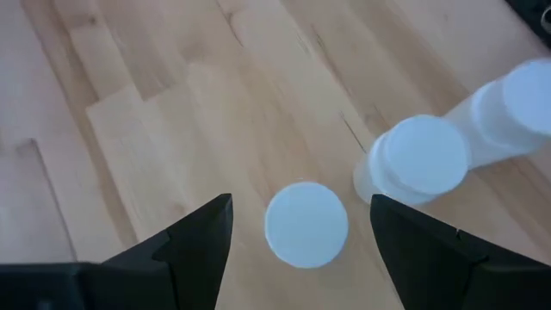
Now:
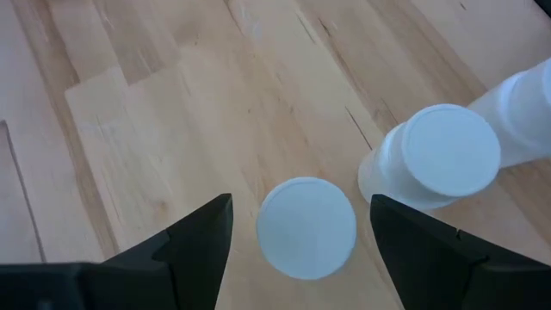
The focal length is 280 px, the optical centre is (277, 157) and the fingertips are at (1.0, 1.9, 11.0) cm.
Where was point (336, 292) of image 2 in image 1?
[335, 279]
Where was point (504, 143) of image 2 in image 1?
[475, 146]
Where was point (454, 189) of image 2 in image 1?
[432, 188]
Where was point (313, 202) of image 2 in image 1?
[310, 203]
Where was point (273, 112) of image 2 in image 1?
[274, 120]
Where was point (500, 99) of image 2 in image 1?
[472, 107]
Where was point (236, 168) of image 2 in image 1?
[242, 173]
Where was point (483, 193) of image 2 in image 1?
[460, 189]
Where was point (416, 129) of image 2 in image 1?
[396, 139]
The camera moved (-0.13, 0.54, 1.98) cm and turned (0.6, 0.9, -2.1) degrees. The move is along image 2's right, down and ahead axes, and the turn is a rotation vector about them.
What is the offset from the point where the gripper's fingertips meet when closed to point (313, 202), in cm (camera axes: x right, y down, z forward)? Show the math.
Match in image 1: (310, 203)
Lens distortion: small
Without the rotation = (310, 203) rotated by (-0.6, -0.9, 2.1) degrees = (304, 207)
Parallax in x = 304 - 313 = -9 px, too small to triangulate
Depth ~ 10.3 cm
Right of the camera = (x - centre x) * depth / focal length = (313 - 277) * 10.3 / 280 = 1.3 cm
Down from the camera = (y - centre y) * depth / focal length = (202 - 157) * 10.3 / 280 = 1.7 cm
From the fingertips = (right, down, depth) - fingertips = (1.3, 1.7, 10.3) - (1.0, 1.9, 11.0) = (0.3, -0.2, -0.7) cm
Between the fingers? yes
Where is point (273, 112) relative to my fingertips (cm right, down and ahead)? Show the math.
Match in image 1: (274, 120)
Lens distortion: small
Without the rotation = (274, 120) rotated by (-0.6, -0.9, 2.1) degrees = (271, 123)
Parallax in y = 123 - 112 = 11 px
Pixels from centre = 123 - 157 = -34 px
Depth = (focal length * move down - pixels from centre * move ahead) / parallax = (280 * 0.54 - (-34) * 1.98) / 11 = (151.2 - (-67.32)) / 11 = 218.52 / 11 = 19.9 cm
Right of the camera = (x - centre x) * depth / focal length = (273 - 277) * 19.9 / 280 = -0.3 cm
Down from the camera = (y - centre y) * depth / focal length = (112 - 157) * 19.9 / 280 = -3.2 cm
From the fingertips = (right, down, depth) - fingertips = (-0.3, -3.2, 19.9) - (1.0, 1.9, 11.0) = (-1.3, -5.1, 8.9) cm
Between the fingers? no
